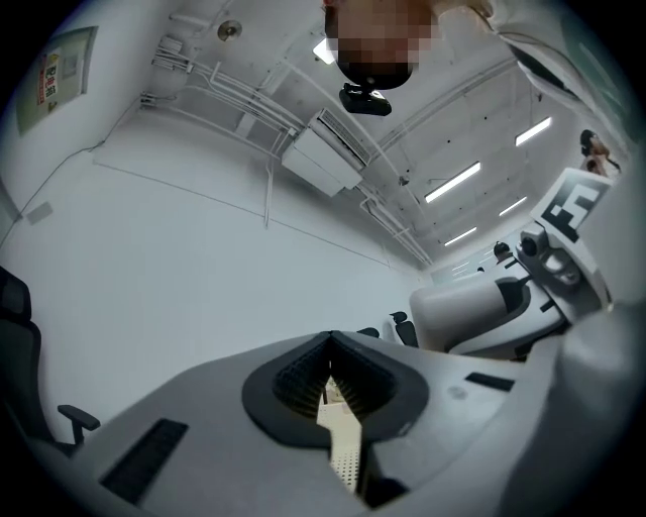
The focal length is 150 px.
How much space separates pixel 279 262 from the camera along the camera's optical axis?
1.22 meters

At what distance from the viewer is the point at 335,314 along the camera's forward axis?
1403 mm

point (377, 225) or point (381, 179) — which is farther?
point (377, 225)

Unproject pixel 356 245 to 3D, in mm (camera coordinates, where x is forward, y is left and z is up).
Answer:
(2294, -482, 204)

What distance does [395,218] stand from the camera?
257.0 cm

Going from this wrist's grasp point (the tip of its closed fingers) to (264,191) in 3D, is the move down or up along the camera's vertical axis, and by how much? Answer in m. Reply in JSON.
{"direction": "up", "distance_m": 0.747}

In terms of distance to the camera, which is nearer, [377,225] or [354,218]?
[354,218]

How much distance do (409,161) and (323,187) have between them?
1881mm

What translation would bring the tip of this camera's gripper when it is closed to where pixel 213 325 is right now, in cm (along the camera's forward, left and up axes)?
(59.5, 63.4, -32.0)

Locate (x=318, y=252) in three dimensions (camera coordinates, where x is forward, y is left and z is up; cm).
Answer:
(160.6, 7.2, 6.6)

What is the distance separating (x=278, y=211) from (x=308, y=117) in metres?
1.39

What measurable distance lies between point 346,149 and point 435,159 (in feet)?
7.09

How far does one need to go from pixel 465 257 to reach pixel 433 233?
1.52 metres

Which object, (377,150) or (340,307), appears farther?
(377,150)

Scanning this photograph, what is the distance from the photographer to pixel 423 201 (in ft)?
10.96

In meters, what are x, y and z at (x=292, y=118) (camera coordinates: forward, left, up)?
(1.318, 0.366, 1.561)

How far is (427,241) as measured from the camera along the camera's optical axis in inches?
195.87

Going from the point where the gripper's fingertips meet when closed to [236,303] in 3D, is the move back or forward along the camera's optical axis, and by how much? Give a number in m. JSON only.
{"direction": "forward", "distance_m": 0.745}

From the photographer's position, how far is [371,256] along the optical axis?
2513 mm

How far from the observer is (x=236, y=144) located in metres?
1.38

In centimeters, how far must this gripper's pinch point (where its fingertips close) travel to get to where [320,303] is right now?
127.4

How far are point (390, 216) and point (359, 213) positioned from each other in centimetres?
70.2

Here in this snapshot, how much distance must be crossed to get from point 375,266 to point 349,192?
1556 mm

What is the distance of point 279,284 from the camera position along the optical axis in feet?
3.71

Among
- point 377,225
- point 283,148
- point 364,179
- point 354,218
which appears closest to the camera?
point 283,148

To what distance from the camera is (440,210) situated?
3674 mm

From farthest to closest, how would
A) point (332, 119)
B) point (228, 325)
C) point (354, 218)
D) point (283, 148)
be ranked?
point (354, 218) → point (283, 148) → point (332, 119) → point (228, 325)
